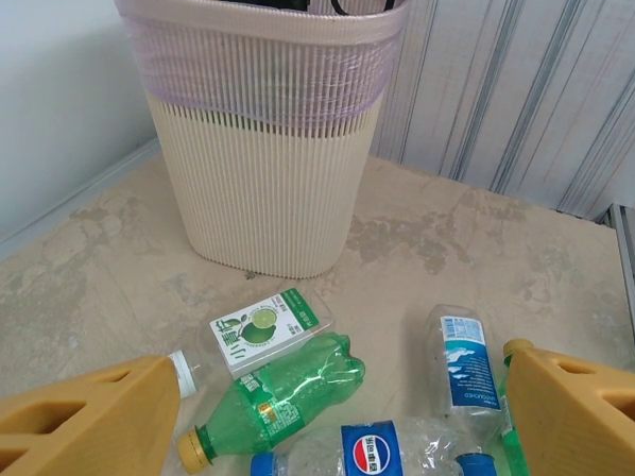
Q1. To get the green bottle at pixel x=274, y=401 to the lime label at pixel x=268, y=324, which way does it have to go in the frame: down or up?
A1. up

Q2. Would moving right or moving left take the gripper away from the lime label at pixel x=268, y=324?
A2. right

Q3. Could you check whether the gripper is right or left of the green bottle at pixel x=274, y=401 in this image?
A3. right

